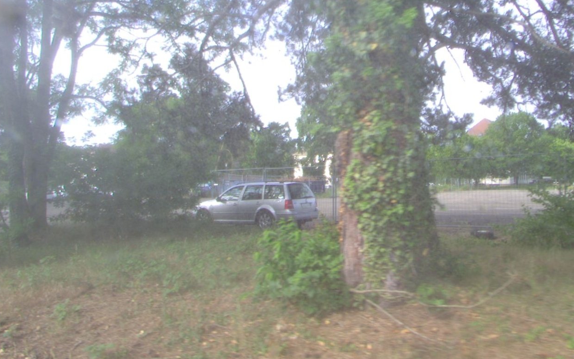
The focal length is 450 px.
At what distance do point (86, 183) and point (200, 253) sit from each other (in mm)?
4683

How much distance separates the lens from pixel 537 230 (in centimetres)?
857

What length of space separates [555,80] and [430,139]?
983 centimetres

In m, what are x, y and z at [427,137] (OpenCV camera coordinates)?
(1.31, -0.38, 4.13)

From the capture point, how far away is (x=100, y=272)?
20.6ft

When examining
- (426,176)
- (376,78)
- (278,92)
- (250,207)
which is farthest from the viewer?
(250,207)

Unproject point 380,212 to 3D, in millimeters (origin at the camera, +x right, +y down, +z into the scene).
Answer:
(825, 272, 3891)

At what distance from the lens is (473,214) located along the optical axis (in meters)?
18.9

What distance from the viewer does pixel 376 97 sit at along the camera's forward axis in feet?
12.5

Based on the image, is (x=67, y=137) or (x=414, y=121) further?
(x=67, y=137)

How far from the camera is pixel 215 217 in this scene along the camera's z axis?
1384cm

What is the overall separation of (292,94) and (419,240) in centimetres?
951

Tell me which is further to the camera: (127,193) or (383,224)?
(127,193)

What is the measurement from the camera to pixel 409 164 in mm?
3784

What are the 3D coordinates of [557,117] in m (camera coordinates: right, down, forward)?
(6.82, -1.52, 10.73)

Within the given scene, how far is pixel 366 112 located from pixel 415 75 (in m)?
0.55

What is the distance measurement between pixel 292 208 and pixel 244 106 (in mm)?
3269

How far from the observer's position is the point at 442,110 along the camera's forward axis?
1092cm

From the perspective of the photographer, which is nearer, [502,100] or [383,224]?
[383,224]

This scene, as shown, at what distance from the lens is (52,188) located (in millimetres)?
10537

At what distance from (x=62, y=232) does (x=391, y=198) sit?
10.0 m

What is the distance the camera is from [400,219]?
385 centimetres

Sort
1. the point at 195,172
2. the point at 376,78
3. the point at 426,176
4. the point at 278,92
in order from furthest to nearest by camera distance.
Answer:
the point at 278,92, the point at 195,172, the point at 426,176, the point at 376,78
